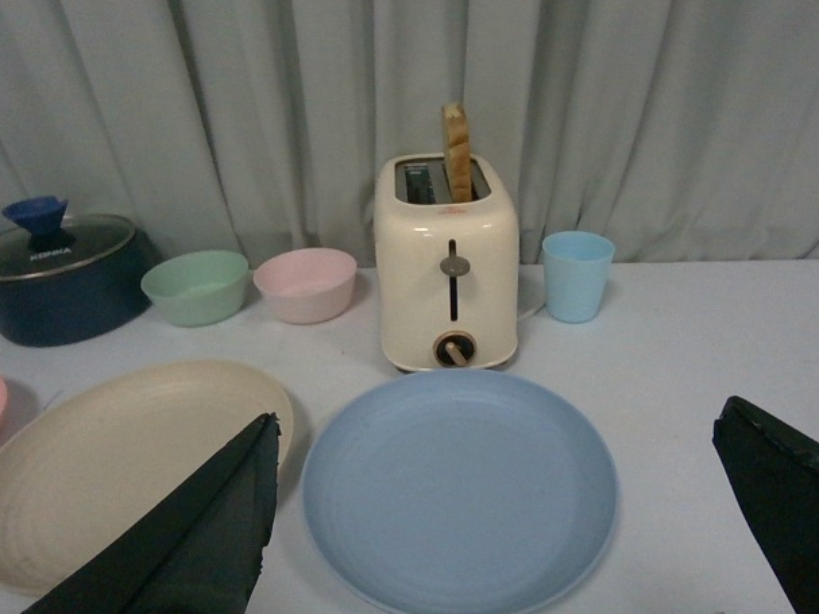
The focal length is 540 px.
range to the light blue plate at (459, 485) from gripper tips (centimeters):
32.0
